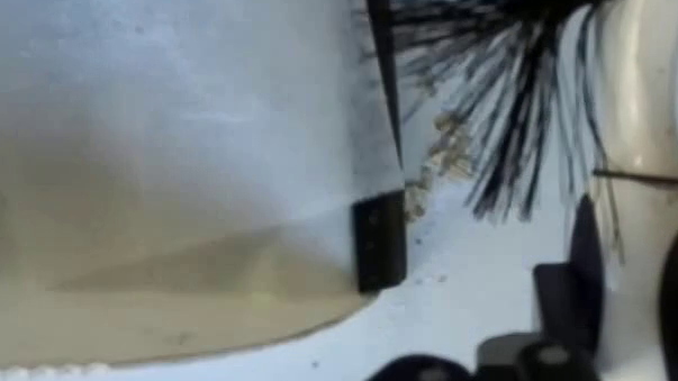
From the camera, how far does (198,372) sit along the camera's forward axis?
0.235 meters

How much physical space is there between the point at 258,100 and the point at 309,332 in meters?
0.067

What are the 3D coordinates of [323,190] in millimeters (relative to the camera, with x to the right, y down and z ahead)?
(-4, 0, 234)

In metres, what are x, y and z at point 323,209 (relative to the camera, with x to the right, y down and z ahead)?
(-0.004, 0.005, 0.234)

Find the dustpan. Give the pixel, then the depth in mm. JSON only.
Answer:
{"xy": [142, 103], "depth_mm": 219}

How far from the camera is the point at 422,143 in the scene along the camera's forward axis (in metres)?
0.240

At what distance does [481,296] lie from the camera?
25.2 cm

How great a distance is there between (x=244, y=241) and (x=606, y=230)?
111 millimetres

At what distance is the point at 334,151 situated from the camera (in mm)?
232

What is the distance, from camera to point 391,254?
0.784ft

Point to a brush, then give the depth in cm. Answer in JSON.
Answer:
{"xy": [643, 94], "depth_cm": 14.7}

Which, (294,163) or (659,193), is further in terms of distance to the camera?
(294,163)

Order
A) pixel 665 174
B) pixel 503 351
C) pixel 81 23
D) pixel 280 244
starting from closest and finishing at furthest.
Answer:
1. pixel 503 351
2. pixel 665 174
3. pixel 81 23
4. pixel 280 244

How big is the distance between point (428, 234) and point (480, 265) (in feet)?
0.067

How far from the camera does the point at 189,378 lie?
0.235m

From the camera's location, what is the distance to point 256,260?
232 millimetres

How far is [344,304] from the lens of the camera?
0.240 meters

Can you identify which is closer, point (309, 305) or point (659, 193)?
point (659, 193)

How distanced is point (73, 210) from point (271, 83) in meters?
0.059
